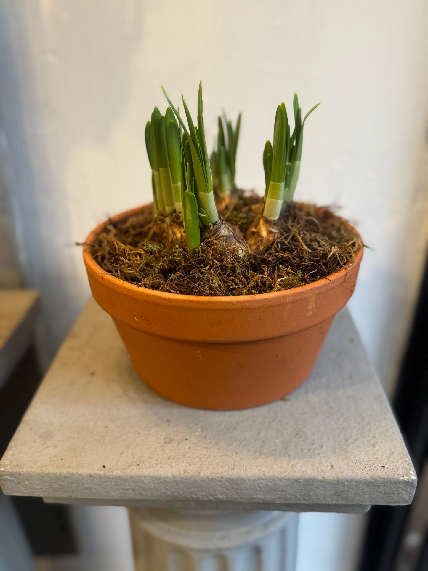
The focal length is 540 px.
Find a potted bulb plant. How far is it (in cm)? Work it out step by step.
Location: (222, 269)
Opposite edges: (200, 84), (232, 408)
Size in the image = √((232 − 200)² + (408 − 84)²) = 326 px
True size ≈ 25.1 cm
Depth = focal length × true size / size in the image = 540 × 25.1 / 326 = 41.6 cm
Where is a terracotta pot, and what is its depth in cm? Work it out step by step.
Location: (222, 334)
Opposite edges: (117, 328), (323, 339)
Size in the image = √((323 − 117)² + (339 − 328)²) = 206 px
True size ≈ 15.4 cm
Depth = focal length × true size / size in the image = 540 × 15.4 / 206 = 40.4 cm
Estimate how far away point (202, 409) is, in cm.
45.3
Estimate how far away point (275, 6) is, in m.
0.572
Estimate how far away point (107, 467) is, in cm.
40.2
